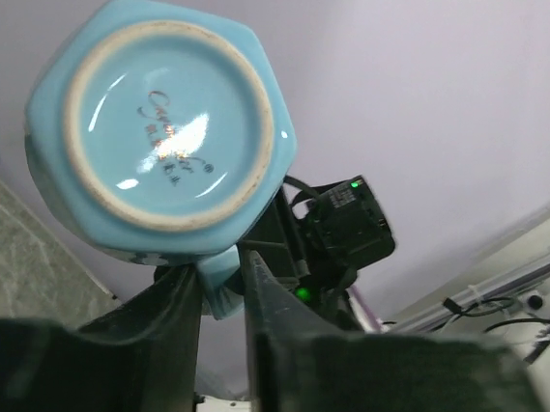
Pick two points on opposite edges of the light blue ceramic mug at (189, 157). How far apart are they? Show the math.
Physical size ≈ 6.9 cm
Edges: (29, 101), (278, 188)
Size in pixels = sqrt((278 - 29)^2 + (188 - 101)^2) = 264 px
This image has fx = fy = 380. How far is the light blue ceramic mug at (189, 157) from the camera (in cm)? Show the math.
Depth = focal length * physical size / size in pixels = 380 * 6.9 / 264 = 9.9 cm
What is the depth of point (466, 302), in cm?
67.3
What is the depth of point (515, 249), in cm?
72.3
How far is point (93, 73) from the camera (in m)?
0.092
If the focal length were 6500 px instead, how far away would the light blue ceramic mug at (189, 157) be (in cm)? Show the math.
Depth = focal length * physical size / size in pixels = 6500 * 6.9 / 264 = 169.9 cm
